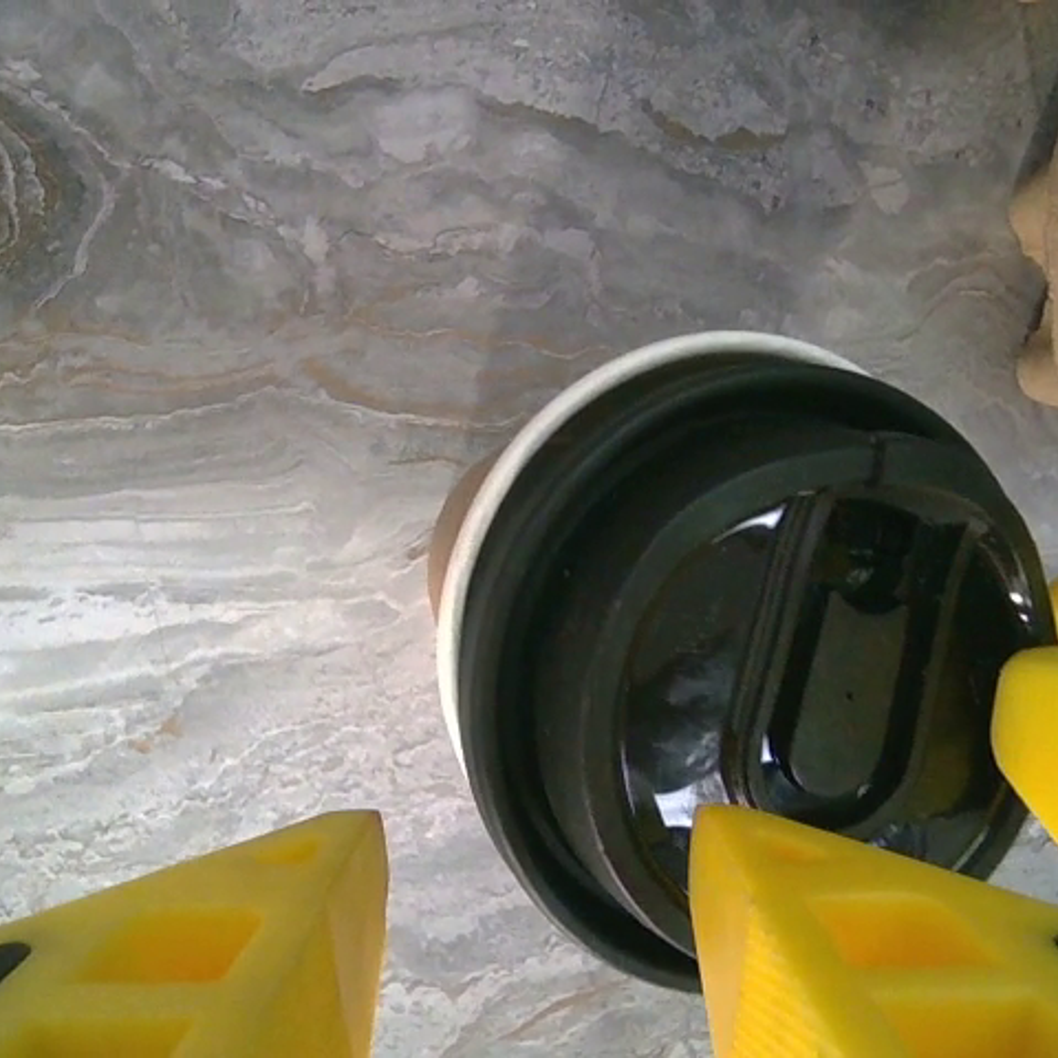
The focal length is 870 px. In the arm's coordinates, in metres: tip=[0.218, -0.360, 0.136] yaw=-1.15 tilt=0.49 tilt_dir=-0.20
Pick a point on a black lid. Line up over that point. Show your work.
Black lid: at (688, 664)
Where the gripper would land: (499, 808)
Gap right in the image ≈ 0.021 m
Gap up in the image ≈ 0.018 m
Image right, in the arm's axes = (cos(yaw), sin(yaw)) = (cos(-1.15), sin(-1.15)) = (0.408, -0.913)
Image up, in the arm's axes = (-sin(yaw), cos(yaw)) = (0.913, 0.408)
Move = gap right * image right + gap up * image up = 0.021 * (0.408, -0.913) + 0.018 * (0.913, 0.408) = (0.025, -0.012) m
Goal = tip + move = (0.218, -0.360) + (0.025, -0.012) = (0.243, -0.372) m
Distance to move = sqrt(0.025^2 + (-0.012)^2) = 0.028 m
Lined up already (within 0.02 m)? 0.028 >= 0.02, so no
